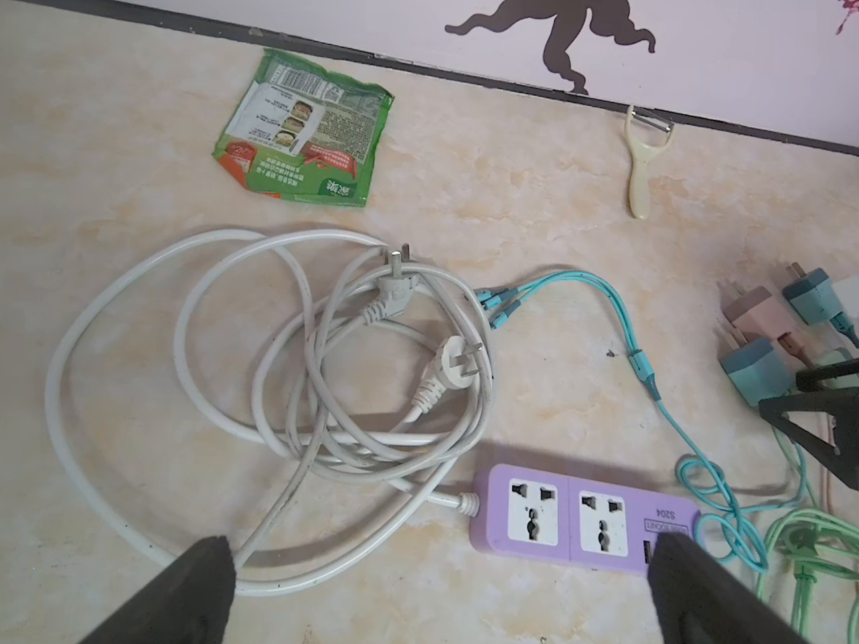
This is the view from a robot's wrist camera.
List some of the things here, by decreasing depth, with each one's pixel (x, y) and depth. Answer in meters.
white vegetable peeler: [641, 153]; 0.502 m
pink charger: [755, 312]; 0.420 m
green snack pouch: [302, 130]; 0.392 m
blue charging cable: [705, 480]; 0.362 m
purple power strip: [523, 512]; 0.283 m
white power cable: [323, 440]; 0.279 m

